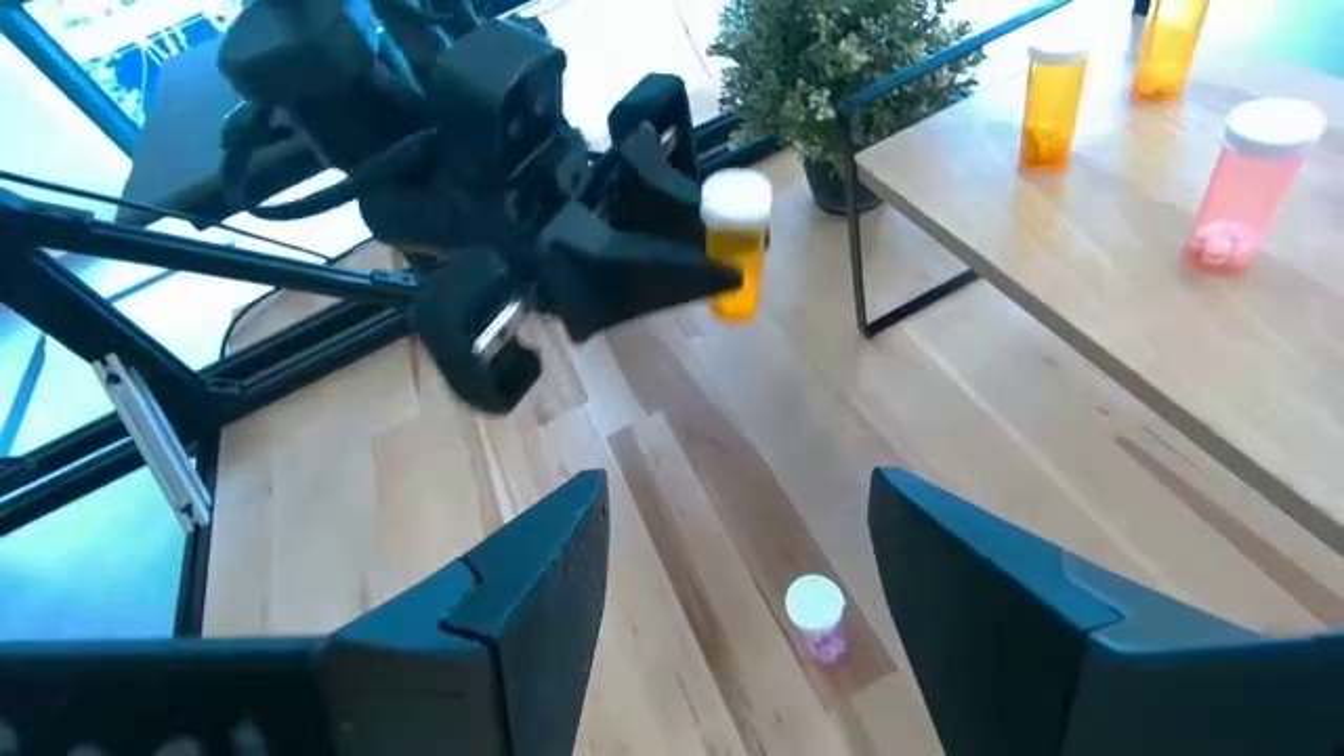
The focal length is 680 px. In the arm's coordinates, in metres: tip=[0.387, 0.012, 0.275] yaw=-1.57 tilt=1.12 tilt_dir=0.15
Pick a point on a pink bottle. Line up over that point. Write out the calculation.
Pink bottle: pixel (1275, 124)
Spot straight below the gripper: below the picture
Offset right in the picture ≈ 0.180 m
Offset up in the picture ≈ 0.166 m
Picture right, in the arm's axes = (cos(yaw), sin(yaw)) = (cos(-1.57), sin(-1.57)) = (0.001, -1.000)
Picture up, in the arm's axes = (-sin(yaw), cos(yaw)) = (1.000, 0.001)
Move = offset right · picture right + offset up · picture up = 0.180 · (0.001, -1.000) + 0.166 · (1.000, 0.001) = (0.166, -0.180) m
New position = tip + move = (0.387, 0.012) + (0.166, -0.180) = (0.553, -0.168) m
Length of the move = √(0.166² + (-0.180)²) = 0.245 m
Lined up to begin with (within 0.02 m)? 0.245 ≥ 0.02, so no
